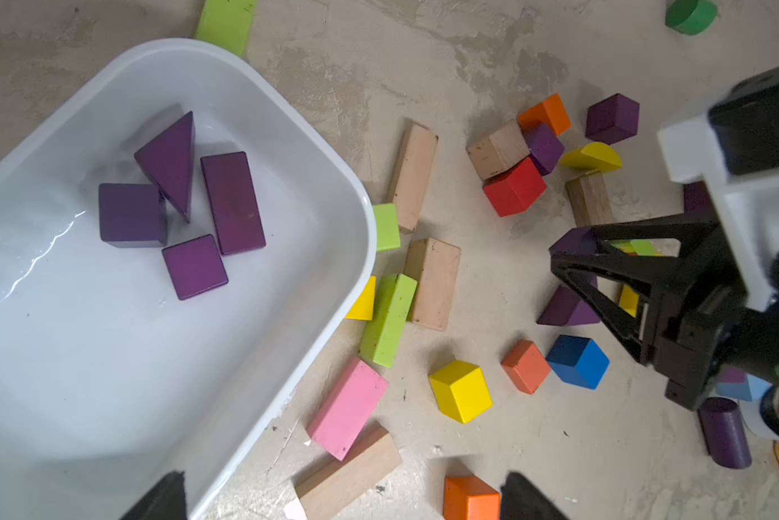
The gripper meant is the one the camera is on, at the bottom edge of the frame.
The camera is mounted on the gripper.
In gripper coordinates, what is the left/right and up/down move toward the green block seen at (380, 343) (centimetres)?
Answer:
2.3 centimetres right / 6.3 centimetres down
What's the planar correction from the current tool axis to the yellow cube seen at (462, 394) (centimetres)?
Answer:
8.3 centimetres right / 10.4 centimetres down
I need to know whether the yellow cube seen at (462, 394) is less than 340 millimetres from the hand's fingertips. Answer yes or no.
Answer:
yes
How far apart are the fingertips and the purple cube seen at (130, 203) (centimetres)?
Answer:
18.1 centimetres
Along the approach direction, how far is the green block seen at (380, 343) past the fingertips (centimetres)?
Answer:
14.2 centimetres
